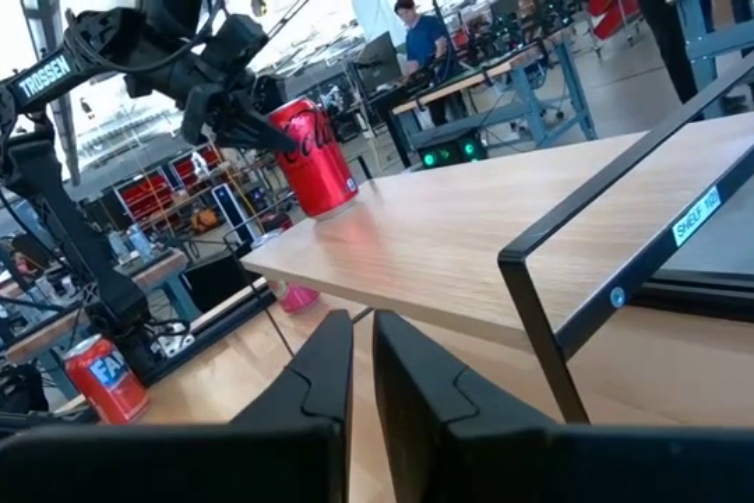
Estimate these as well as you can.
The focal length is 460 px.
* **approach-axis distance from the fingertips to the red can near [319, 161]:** 380 mm.
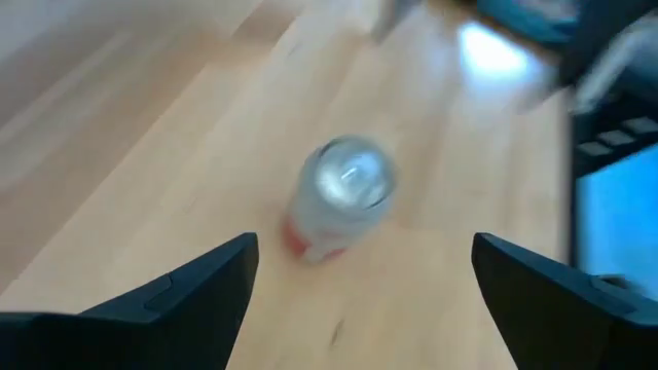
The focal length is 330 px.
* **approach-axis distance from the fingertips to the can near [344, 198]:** 106 mm.
